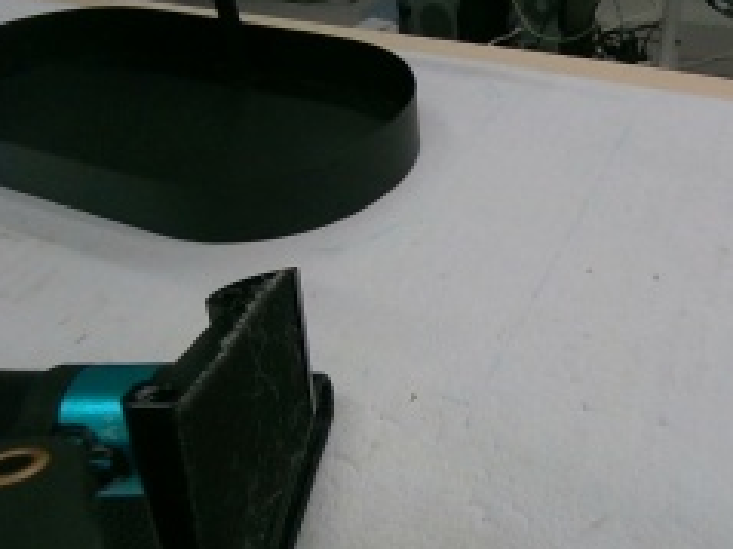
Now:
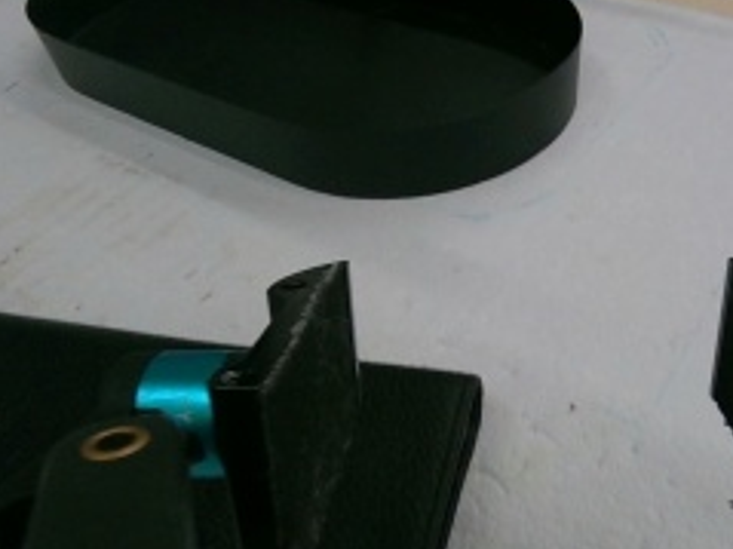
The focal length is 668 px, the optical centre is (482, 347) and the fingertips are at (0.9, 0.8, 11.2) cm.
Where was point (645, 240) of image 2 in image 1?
[477, 257]
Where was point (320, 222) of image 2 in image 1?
[189, 266]
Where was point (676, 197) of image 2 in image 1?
[504, 221]
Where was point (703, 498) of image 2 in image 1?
[525, 456]
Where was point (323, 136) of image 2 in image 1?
[186, 189]
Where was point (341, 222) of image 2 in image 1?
[209, 264]
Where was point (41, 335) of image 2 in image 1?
out of view
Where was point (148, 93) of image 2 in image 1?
[17, 164]
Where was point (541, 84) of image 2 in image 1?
[383, 132]
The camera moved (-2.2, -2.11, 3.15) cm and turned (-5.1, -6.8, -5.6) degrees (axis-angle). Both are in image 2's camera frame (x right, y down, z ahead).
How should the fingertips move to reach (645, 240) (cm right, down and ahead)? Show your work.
Match in image 1: (477, 257)
Lens distortion: small
Corrected for the turn = (477, 257) rotated by (5.1, 6.8, 5.6) degrees = (569, 199)
Shift in x = 569 - 645 = -76 px
Pixels from centre = 569 - 482 = 87 px
Depth = (focal length · move right - pixels from centre · move ahead) / shift = (668 · (-2.2) - 87 · 3.15) / (-76) = (-1469.6 - 274.05) / (-76) = -1743.65 / (-76) = 22.9 cm
Right of the camera = (x - centre x) · depth / focal length = (645 - 482) · 22.9 / 668 = 5.6 cm
Down from the camera = (y - centre y) · depth / focal length = (240 - 347) · 22.9 / 668 = -3.7 cm
Offset = (right, down, depth) - fingertips = (5.6, -3.7, 22.9) - (0.9, 0.8, 11.2) = (4.7, -4.5, 11.7) cm
Between the fingers? no
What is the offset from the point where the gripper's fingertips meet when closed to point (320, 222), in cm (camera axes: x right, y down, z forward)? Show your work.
Match in image 1: (189, 266)
Lens distortion: small
Corrected for the turn = (189, 266) rotated by (5.1, 6.8, 5.6) degrees = (287, 186)
Shift in y = 186 - 222 = -36 px
Pixels from centre = 186 - 347 = -161 px
Depth = (focal length · move down - pixels from centre · move ahead) / shift = (668 · (-2.11) - (-161) · 3.15) / (-36) = (-1409.48 - (-507.15)) / (-36) = -902.33 / (-36) = 25.1 cm
Right of the camera = (x - centre x) · depth / focal length = (320 - 482) · 25.1 / 668 = -6.1 cm
Down from the camera = (y - centre y) · depth / focal length = (222 - 347) · 25.1 / 668 = -4.7 cm
Offset = (right, down, depth) - fingertips = (-6.1, -4.7, 25.1) - (0.9, 0.8, 11.2) = (-7.0, -5.5, 13.9) cm
Between the fingers? no
